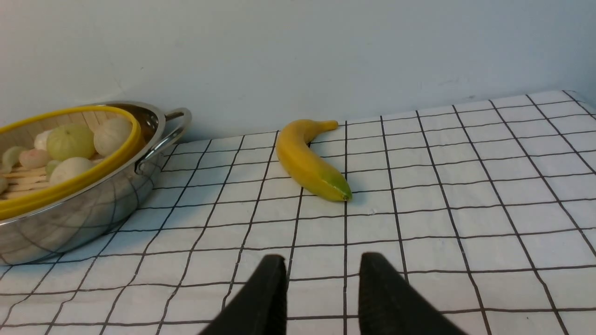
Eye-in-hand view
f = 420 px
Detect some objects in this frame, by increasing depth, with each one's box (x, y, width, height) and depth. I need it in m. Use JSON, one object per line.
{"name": "metal bowl", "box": [0, 101, 191, 164], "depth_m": 0.393}
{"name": "yellow banana", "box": [276, 120, 76, 81], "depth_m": 0.421}
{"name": "pale green round fruit", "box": [47, 123, 48, 38], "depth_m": 0.477}

